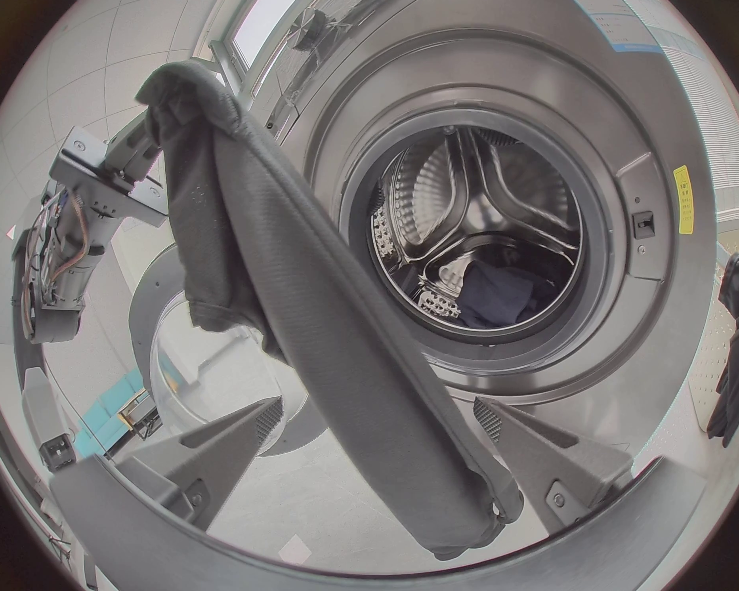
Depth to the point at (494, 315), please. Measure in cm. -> Its depth is about 31.5 cm.
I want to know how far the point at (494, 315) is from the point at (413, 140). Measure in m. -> Somewhere around 0.289 m.
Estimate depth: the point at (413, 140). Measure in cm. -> 16.8 cm, roughly.
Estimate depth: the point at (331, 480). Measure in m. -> That's 0.452 m.
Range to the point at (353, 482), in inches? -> Roughly 16.6 in.
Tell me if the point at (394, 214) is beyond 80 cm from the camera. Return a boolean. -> false
